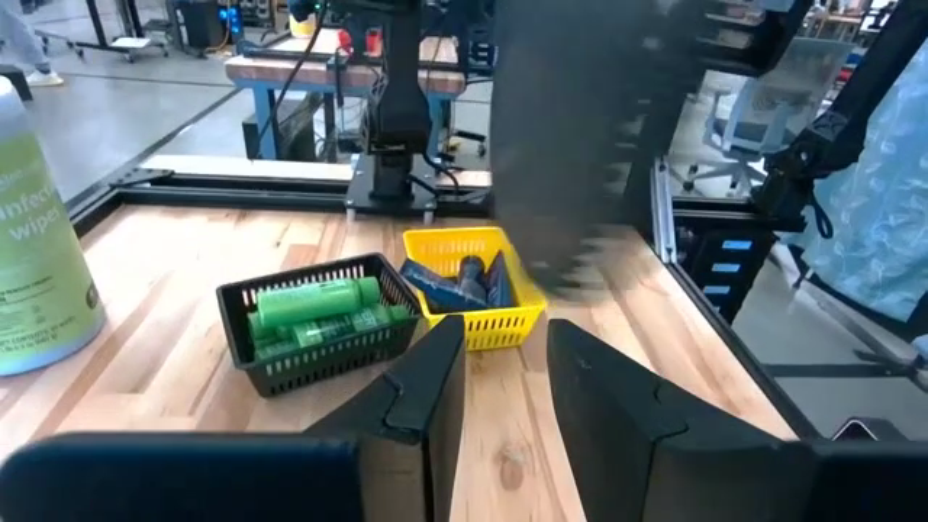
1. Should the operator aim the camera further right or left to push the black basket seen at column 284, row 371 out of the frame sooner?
right
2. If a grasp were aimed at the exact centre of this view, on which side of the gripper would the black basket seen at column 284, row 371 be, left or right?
left
